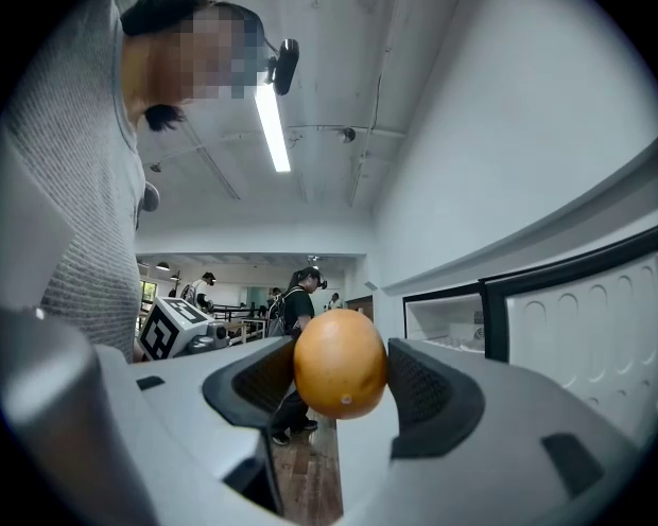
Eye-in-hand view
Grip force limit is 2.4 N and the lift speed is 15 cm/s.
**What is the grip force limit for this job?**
The grip force limit is 2.4 N.

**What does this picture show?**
A gripper holds a round orange fruit between its dark jaws in a white-walled room, with a person in a grey top close by and other people in the background.

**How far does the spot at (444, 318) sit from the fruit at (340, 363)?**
~70.0 cm

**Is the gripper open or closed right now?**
The gripper is partly closed, with its jaws gripping something between them.

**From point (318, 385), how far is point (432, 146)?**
~164.8 cm

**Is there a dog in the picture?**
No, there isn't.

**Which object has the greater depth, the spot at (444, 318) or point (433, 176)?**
Point (433, 176)

